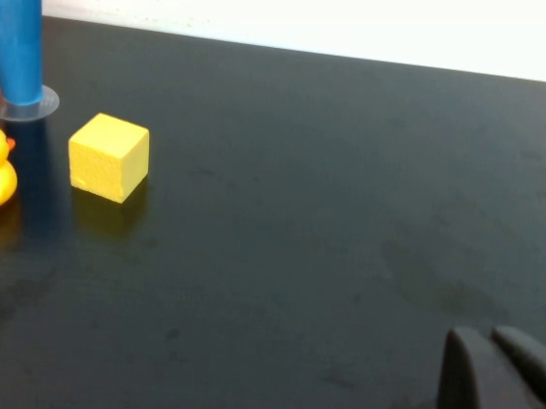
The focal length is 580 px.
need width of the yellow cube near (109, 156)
6.2 centimetres
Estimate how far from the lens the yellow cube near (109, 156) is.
40.2 centimetres
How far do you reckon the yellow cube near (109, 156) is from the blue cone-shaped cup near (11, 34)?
13.1 centimetres
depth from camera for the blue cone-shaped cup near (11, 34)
44.0 centimetres
